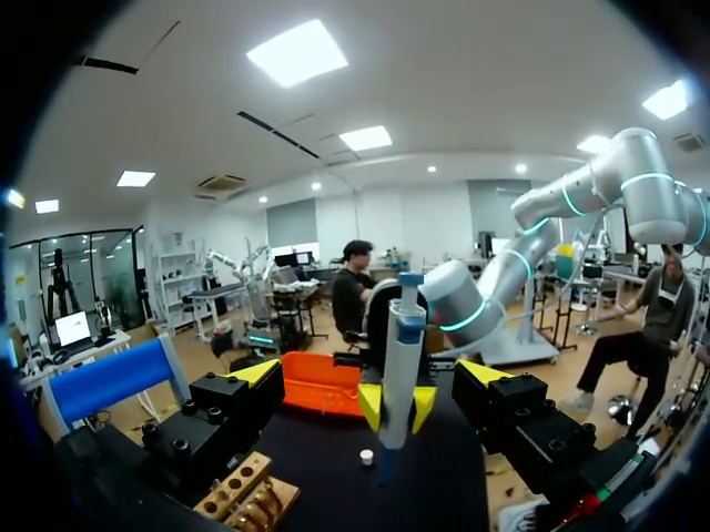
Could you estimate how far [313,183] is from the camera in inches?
172.46

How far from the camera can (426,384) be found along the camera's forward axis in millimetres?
202

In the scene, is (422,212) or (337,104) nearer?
(337,104)

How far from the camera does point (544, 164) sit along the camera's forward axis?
10.127 ft

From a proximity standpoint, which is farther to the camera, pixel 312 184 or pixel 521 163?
pixel 312 184

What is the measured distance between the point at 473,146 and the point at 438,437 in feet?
12.731

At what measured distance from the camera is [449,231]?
4.979m

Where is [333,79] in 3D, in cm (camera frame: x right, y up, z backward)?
(-28.3, 170.8, -147.6)

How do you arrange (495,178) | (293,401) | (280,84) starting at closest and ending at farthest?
(293,401)
(280,84)
(495,178)

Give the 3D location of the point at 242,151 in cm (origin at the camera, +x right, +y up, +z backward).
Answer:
(-165.4, 169.0, -250.0)

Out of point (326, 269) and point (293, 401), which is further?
point (326, 269)

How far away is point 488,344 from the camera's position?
83.27 inches

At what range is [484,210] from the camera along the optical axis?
470.9 cm

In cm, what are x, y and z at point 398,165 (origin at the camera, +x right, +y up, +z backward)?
(56.5, 195.1, -375.5)

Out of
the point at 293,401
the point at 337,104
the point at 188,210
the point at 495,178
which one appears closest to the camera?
the point at 293,401

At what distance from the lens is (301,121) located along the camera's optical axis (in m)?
2.136

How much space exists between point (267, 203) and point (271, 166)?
7.994 feet

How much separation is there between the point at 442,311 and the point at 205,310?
16.702 feet

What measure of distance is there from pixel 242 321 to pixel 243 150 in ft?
8.517

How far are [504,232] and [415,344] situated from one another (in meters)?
5.580

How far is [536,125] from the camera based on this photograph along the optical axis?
1964mm

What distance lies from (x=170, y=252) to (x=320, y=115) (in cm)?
375.9

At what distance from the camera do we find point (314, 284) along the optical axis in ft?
8.533
